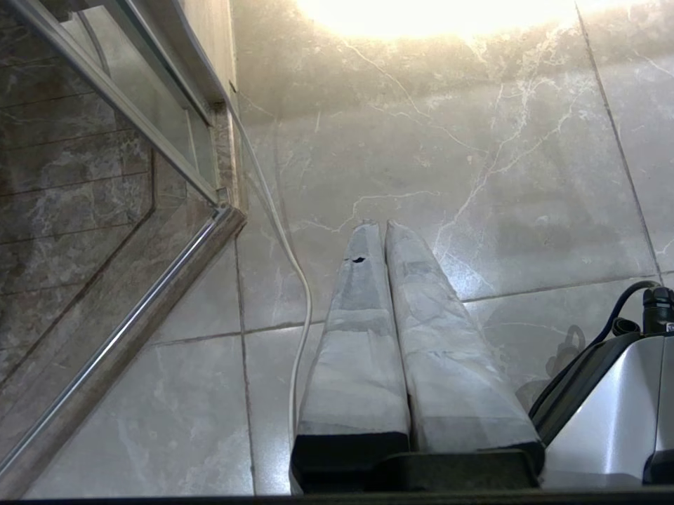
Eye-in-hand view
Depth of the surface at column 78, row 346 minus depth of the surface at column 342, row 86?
-12.8 cm.
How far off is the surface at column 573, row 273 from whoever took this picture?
62.0 cm.
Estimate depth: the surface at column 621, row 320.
40.4 cm.
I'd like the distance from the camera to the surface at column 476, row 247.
64.1 cm.
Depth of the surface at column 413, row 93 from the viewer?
71.5 cm.
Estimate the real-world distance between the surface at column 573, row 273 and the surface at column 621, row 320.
22.8 cm.
